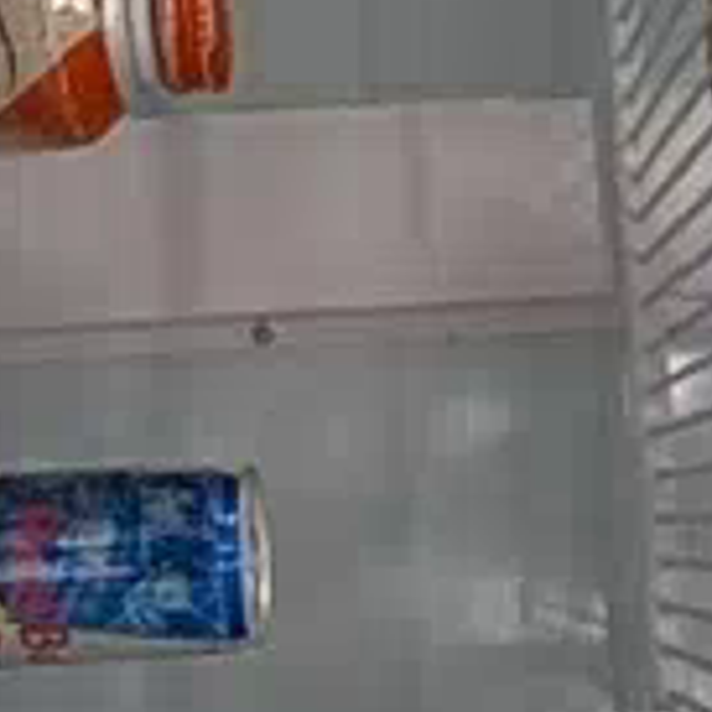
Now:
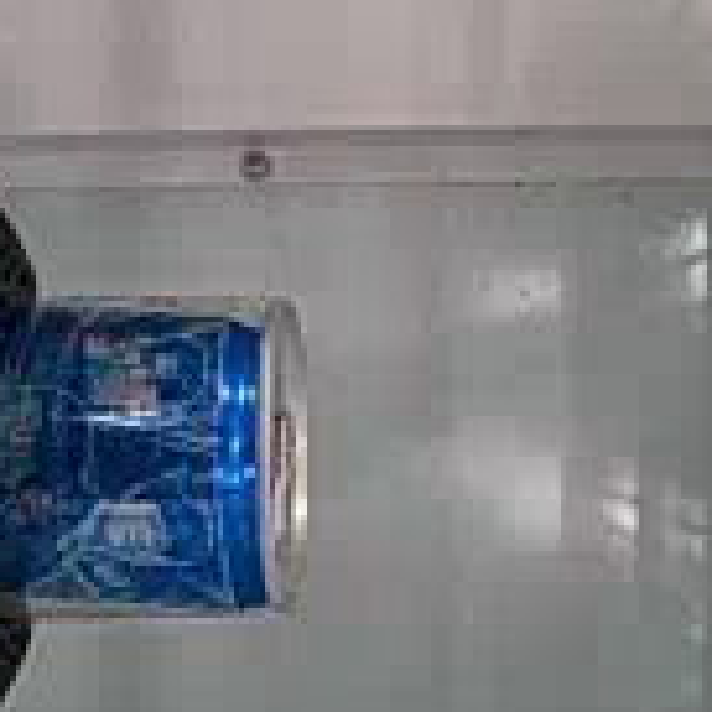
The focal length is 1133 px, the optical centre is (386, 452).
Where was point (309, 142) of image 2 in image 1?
[301, 319]
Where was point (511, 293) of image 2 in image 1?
[450, 415]
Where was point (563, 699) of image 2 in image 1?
[501, 706]
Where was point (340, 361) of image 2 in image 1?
[329, 469]
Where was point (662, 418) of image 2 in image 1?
[558, 499]
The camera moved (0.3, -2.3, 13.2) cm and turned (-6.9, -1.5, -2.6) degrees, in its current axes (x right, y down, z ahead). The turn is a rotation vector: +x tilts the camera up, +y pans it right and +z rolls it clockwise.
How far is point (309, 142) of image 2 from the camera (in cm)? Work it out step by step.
In image 1: (301, 319)
Lens distortion: small
With the camera's turn undone = (301, 319) rotated by (6.9, 1.5, 2.6) degrees = (339, 175)
Disparity in y = 175 − 142 = 33 px
Pixels from centre = 175 − 452 = -277 px
Depth = (focal length × move down − pixels from centre × move ahead) ÷ disparity = (1133 × (-2.3) − (-277) × 13.2) ÷ 33 = (-2605.9 − (-3656.4)) ÷ 33 = 1050.5 ÷ 33 = 31.8 cm
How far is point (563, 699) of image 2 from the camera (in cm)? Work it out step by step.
In image 1: (501, 706)
Lens distortion: small
With the camera's turn undone = (501, 706) rotated by (6.9, 1.5, 2.6) degrees = (520, 572)
Disparity in y = 572 − 699 = -127 px
Pixels from centre = 572 − 452 = 120 px
Depth = (focal length × move down − pixels from centre × move ahead) ÷ disparity = (1133 × (-2.3) − 120 × 13.2) ÷ (-127) = (-2605.9 − 1584) ÷ (-127) = -4189.9 ÷ (-127) = 33.0 cm
